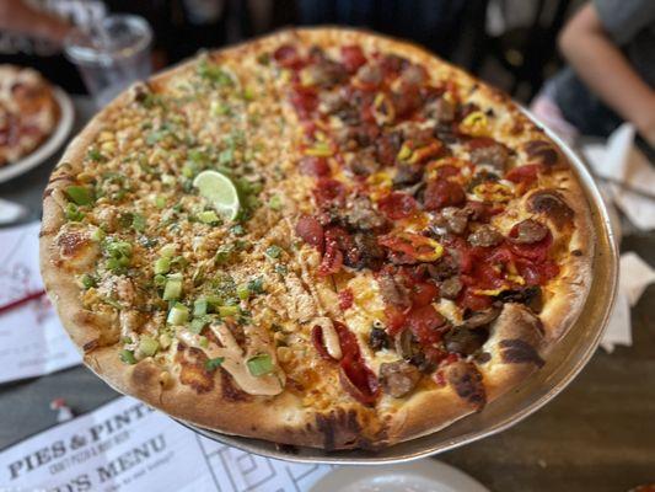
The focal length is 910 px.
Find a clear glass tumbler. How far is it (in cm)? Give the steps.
Pixel: (112, 54)
Edge pixels: (85, 81), (145, 20)
Size in the image = sqrt((145 - 85)^2 + (81 - 20)^2) = 86 px
Actual size: about 9.0 cm
Distance = focal length * actual size / size in the image = 910 * 9.0 / 86 = 95.2 cm
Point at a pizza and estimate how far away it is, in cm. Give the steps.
Pixel: (316, 240)
Edge pixels: (41, 235), (591, 245)
Size in the image = sqrt((591 - 41)^2 + (245 - 235)^2) = 550 px
Actual size: about 39.9 cm
Distance = focal length * actual size / size in the image = 910 * 39.9 / 550 = 66.0 cm
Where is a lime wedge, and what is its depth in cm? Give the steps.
Pixel: (218, 192)
Edge pixels: (200, 172), (236, 214)
Size in the image = sqrt((236 - 200)^2 + (214 - 172)^2) = 55 px
Actual size: about 4.2 cm
Distance = focal length * actual size / size in the image = 910 * 4.2 / 55 = 69.5 cm
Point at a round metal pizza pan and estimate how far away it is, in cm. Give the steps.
Pixel: (511, 400)
Edge pixels: (279, 459), (615, 282)
Size in the image = sqrt((615 - 279)^2 + (459 - 282)^2) = 380 px
Actual size: about 24.7 cm
Distance = focal length * actual size / size in the image = 910 * 24.7 / 380 = 59.1 cm
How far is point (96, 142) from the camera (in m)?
0.719
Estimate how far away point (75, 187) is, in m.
0.666
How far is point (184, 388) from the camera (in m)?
0.574
